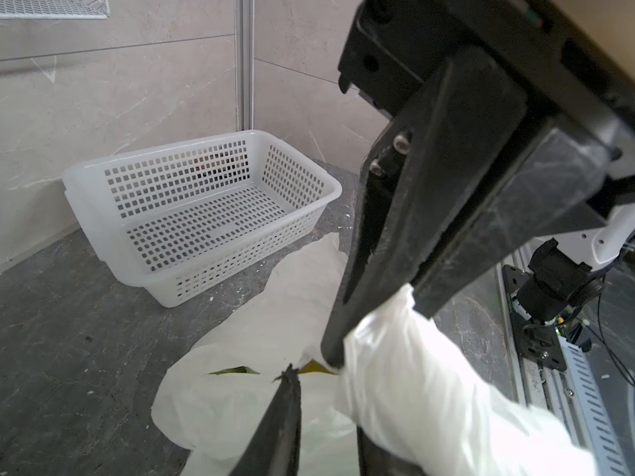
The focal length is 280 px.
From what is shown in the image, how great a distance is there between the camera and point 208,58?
0.632 metres

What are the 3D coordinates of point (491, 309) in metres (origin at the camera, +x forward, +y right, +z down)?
(0.491, 0.311, 0.118)

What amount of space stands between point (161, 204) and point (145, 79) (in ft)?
0.708

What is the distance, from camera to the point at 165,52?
1.751 ft

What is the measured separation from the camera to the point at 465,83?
0.203 feet

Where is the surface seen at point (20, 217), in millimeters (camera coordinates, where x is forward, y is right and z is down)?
(421, -423, -28)

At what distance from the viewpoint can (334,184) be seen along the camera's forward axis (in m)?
0.494

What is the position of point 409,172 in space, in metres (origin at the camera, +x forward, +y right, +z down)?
(0.071, 0.024, -0.016)

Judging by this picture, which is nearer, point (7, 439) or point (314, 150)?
point (7, 439)

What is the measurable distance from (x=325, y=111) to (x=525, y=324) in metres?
0.630

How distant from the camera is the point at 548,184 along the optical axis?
6.4cm

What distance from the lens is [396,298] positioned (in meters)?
0.073

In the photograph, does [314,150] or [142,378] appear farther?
[314,150]

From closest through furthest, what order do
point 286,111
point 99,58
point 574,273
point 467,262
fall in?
point 467,262 → point 574,273 → point 99,58 → point 286,111

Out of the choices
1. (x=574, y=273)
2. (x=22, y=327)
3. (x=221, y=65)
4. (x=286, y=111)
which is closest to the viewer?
(x=22, y=327)

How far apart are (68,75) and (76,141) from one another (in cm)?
8.9

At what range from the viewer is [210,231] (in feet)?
1.688

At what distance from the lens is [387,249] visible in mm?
73

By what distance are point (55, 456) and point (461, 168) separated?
1.333ft

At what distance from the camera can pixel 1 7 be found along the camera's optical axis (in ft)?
0.871

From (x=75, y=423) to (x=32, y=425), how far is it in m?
0.036

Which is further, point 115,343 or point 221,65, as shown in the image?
point 221,65

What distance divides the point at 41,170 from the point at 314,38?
0.582m
